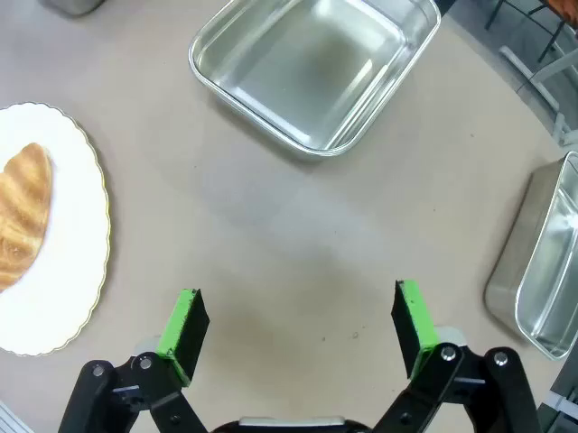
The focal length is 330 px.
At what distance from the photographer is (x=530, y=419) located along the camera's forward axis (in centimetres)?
5.7

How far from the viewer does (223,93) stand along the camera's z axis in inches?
7.66

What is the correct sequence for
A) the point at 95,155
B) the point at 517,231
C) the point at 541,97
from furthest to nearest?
the point at 541,97 > the point at 517,231 > the point at 95,155

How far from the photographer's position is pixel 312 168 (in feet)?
0.807

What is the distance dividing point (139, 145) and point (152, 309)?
12.8 cm

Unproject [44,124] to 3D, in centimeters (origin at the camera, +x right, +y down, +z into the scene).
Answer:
(-20.5, -8.3, 21.0)

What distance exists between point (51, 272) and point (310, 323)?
8.26 inches

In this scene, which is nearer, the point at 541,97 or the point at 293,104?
the point at 293,104

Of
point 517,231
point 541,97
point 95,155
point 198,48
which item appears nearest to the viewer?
point 198,48

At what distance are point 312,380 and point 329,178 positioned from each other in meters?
0.161

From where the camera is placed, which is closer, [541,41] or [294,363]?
[294,363]

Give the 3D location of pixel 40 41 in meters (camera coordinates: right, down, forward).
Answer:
(-0.253, -0.185, 0.221)

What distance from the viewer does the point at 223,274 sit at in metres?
0.236

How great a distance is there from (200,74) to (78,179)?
0.411ft

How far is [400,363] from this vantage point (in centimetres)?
24.9

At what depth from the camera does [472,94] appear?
0.870 feet

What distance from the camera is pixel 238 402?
0.234 meters

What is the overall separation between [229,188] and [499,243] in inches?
9.71

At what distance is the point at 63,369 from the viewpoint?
0.714 feet

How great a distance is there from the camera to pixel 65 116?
0.695 feet

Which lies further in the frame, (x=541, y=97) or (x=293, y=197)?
(x=541, y=97)

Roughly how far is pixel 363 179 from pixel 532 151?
203 mm

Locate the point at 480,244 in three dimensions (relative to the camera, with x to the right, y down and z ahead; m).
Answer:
(0.172, 0.020, 0.260)
